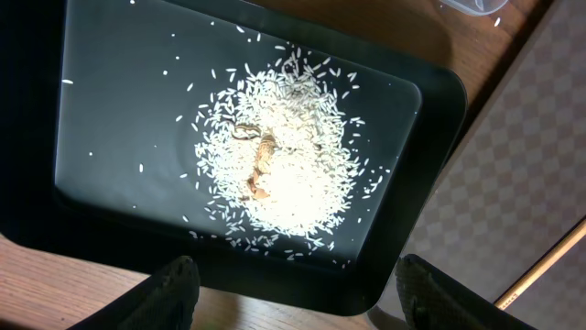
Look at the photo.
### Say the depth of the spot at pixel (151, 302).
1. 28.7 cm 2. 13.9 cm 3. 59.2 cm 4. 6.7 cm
4.

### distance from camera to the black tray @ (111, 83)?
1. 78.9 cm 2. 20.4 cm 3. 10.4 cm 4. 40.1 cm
2.

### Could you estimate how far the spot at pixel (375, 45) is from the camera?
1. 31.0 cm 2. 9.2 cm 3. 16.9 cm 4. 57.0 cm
3.

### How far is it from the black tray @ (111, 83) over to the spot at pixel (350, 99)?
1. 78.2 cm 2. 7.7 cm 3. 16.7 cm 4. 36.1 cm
3.

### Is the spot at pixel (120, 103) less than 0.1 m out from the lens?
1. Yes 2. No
2.

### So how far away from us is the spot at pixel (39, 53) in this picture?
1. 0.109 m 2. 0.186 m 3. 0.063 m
2.

